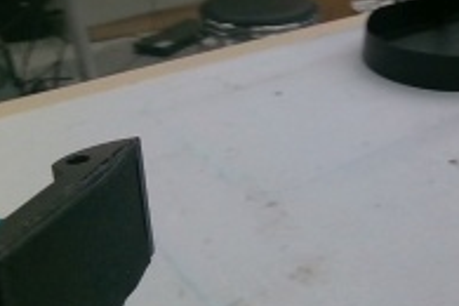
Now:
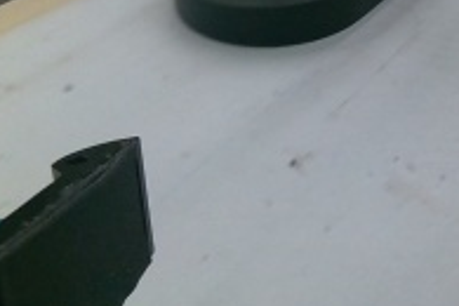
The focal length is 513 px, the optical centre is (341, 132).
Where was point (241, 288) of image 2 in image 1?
[405, 227]
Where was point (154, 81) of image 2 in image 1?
[343, 98]
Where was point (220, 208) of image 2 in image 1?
[391, 178]
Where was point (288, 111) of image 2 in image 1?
[450, 130]
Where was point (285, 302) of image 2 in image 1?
[441, 243]
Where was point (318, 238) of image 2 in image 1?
out of view
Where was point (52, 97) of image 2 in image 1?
[267, 97]
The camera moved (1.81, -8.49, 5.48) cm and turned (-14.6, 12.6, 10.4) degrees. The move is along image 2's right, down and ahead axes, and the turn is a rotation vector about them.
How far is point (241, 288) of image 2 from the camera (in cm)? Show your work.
Match in image 1: (405, 227)
Lens distortion: small
Corrected for the turn = (405, 227) rotated by (14.6, -12.6, -10.4) degrees = (296, 93)
Disparity in y = 93 - 288 = -195 px
Pixels from centre = 93 - 132 = -39 px
Depth = (focal length * move down - pixels from centre * move ahead) / disparity = (513 * (-8.49) - (-39) * 5.48) / (-195) = (-4355.37 - (-213.72)) / (-195) = -4141.65 / (-195) = 21.2 cm
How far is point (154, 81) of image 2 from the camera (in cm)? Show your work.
Match in image 1: (343, 98)
Lens distortion: small
Corrected for the turn = (343, 98) rotated by (14.6, -12.6, -10.4) degrees = (206, -30)
Disparity in y = -30 - 81 = -111 px
Pixels from centre = -30 - 132 = -162 px
Depth = (focal length * move down - pixels from centre * move ahead) / disparity = (513 * (-8.49) - (-162) * 5.48) / (-111) = (-4355.37 - (-887.76)) / (-111) = -3467.61 / (-111) = 31.2 cm
